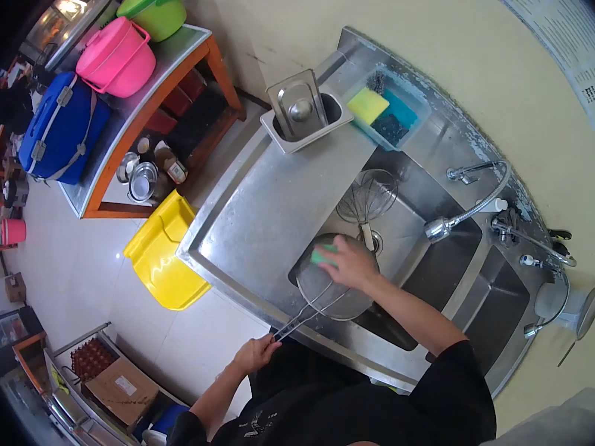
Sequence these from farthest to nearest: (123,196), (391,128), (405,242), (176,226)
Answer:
1. (123,196)
2. (405,242)
3. (176,226)
4. (391,128)

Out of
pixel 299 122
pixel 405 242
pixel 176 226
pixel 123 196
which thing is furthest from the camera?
pixel 123 196

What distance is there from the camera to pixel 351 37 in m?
0.46

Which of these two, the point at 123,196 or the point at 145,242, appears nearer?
the point at 145,242

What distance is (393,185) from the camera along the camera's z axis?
0.80 meters

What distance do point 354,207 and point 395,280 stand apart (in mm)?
346

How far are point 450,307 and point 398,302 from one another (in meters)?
0.32

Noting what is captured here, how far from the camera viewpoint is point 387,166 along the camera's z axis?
774mm

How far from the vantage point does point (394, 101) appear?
21.71 inches

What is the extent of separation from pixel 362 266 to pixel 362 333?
21.5cm

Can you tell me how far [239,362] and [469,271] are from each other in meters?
0.70

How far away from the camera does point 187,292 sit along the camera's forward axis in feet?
2.69

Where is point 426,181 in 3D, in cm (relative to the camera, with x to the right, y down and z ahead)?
(55.8, -18.3, 86.9)

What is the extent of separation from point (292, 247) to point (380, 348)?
0.38 metres

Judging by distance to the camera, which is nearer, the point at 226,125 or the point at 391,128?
the point at 391,128

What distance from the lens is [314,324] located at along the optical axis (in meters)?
0.55

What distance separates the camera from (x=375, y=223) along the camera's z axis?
2.832 feet

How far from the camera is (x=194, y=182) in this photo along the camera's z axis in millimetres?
1379

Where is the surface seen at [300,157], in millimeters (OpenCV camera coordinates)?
(7, -162, 550)

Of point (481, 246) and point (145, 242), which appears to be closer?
point (481, 246)

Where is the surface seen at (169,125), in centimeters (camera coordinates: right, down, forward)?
(-79.2, -59.2, 115.3)

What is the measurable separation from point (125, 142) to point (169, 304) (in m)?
0.67

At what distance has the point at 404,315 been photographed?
0.39m
